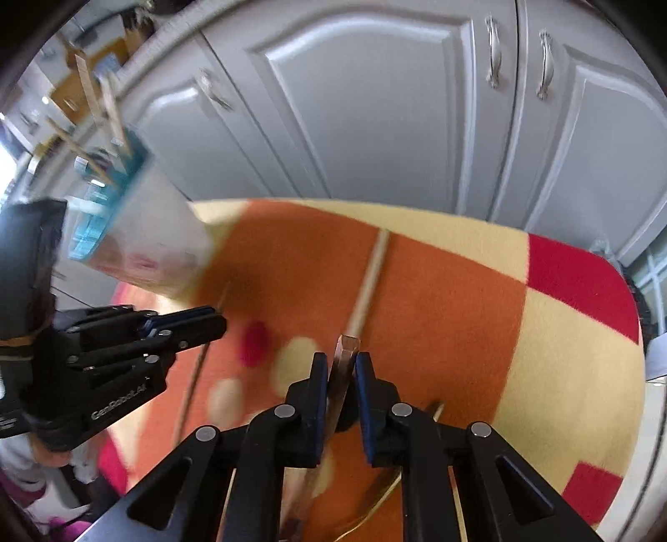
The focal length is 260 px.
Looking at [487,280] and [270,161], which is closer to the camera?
[487,280]

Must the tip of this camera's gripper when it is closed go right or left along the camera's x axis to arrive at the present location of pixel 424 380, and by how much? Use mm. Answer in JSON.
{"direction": "right", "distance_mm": 51}

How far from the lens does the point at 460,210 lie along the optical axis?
46.8 centimetres

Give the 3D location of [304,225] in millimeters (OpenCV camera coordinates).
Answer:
(-26, -59, 208)

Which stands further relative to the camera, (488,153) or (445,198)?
(445,198)

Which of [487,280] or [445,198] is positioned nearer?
[487,280]

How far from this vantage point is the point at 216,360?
0.184 m

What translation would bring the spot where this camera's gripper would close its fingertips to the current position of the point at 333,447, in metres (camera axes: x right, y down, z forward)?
(-0.003, 0.055, 0.008)

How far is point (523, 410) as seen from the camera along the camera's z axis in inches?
4.40

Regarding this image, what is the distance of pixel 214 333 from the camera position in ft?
0.518

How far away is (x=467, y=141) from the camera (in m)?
0.312

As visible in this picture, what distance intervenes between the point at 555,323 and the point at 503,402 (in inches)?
2.52

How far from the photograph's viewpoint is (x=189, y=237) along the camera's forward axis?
0.206 metres

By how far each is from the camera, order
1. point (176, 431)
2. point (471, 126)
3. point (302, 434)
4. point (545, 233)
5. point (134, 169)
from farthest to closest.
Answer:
1. point (545, 233)
2. point (471, 126)
3. point (176, 431)
4. point (134, 169)
5. point (302, 434)

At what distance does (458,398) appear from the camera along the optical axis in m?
0.128

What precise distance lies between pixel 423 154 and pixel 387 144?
0.213 ft

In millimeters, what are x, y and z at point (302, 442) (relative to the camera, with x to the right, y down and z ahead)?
(-10, 45, 70)

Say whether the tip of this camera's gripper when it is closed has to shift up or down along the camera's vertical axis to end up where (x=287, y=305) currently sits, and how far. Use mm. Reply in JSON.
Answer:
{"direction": "up", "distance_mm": 29}

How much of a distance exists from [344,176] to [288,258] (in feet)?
1.205

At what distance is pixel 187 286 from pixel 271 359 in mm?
127

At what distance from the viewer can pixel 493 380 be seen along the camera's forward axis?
12.6 cm

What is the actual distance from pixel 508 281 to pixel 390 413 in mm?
126

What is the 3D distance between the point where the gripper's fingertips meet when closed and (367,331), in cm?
3.8

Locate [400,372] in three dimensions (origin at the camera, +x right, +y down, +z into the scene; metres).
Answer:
(0.038, 0.046, 0.144)

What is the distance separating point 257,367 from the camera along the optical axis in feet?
0.563

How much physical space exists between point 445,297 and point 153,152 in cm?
81.6

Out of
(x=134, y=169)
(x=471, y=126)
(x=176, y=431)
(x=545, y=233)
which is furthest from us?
(x=545, y=233)
